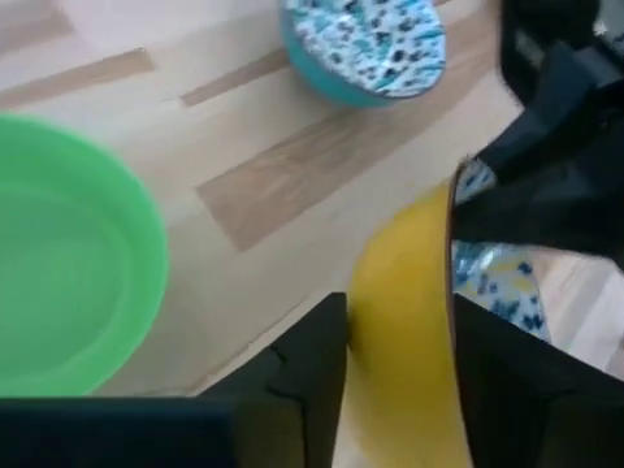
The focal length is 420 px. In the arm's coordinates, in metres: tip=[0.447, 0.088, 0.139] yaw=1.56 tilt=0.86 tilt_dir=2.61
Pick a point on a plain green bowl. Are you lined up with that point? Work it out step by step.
Plain green bowl: at (53, 245)
Spot straight below the gripper: (239, 353)
Gap right in the picture ≈ -0.094 m
Gap up in the picture ≈ 0.045 m
Picture right, in the arm's axes = (cos(yaw), sin(yaw)) = (cos(1.56), sin(1.56)) = (0.011, 1.000)
Picture up, in the arm's axes = (-sin(yaw), cos(yaw)) = (-1.000, 0.011)
Move = gap right * picture right + gap up * picture up = -0.094 * (0.011, 1.000) + 0.045 * (-1.000, 0.011) = (-0.046, -0.094) m
Target = tip + move = (0.447, 0.088) + (-0.046, -0.094) = (0.401, -0.006) m
Distance to move = sqrt((-0.046)^2 + (-0.094)^2) = 0.105 m
Lined up (within 0.02 m)? 0.105 >= 0.02, so no
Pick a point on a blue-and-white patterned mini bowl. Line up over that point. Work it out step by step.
Blue-and-white patterned mini bowl: at (365, 44)
Spot straight below the gripper: (239, 353)
Gap right in the picture ≈ 0.066 m
Gap up in the picture ≈ 0.226 m
Picture right, in the arm's axes = (cos(yaw), sin(yaw)) = (cos(1.56), sin(1.56)) = (0.011, 1.000)
Picture up, in the arm's axes = (-sin(yaw), cos(yaw)) = (-1.000, 0.011)
Move = gap right * picture right + gap up * picture up = 0.066 * (0.011, 1.000) + 0.226 * (-1.000, 0.011) = (-0.225, 0.068) m
Target = tip + move = (0.447, 0.088) + (-0.225, 0.068) = (0.222, 0.156) m
Distance to move = sqrt((-0.225)^2 + 0.068^2) = 0.235 m
Lined up before moving (within 0.02 m)? 0.235 >= 0.02, so no
